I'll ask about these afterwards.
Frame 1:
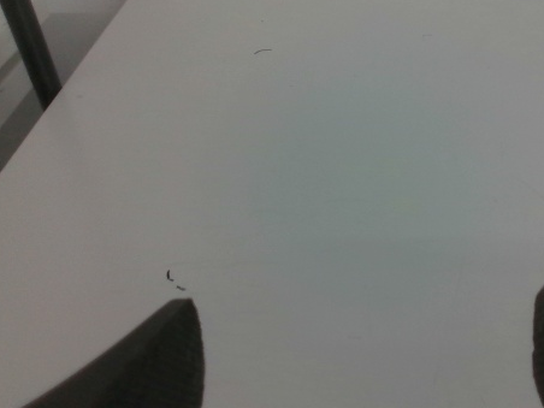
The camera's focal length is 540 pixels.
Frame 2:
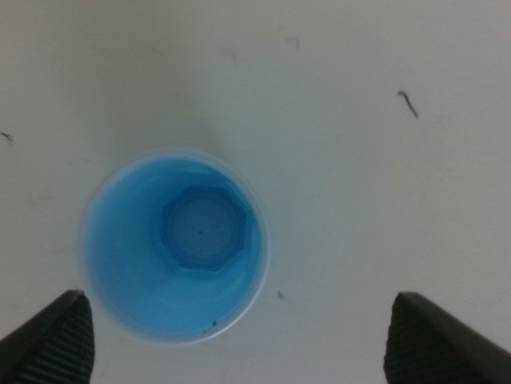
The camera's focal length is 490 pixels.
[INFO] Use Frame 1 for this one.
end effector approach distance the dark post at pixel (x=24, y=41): 0.278 m
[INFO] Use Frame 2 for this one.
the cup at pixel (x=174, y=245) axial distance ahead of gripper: 0.137 m
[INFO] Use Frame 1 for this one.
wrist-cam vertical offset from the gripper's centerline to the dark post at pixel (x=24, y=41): up 0.035 m
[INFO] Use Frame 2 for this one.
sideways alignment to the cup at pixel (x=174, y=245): left 0.029 m
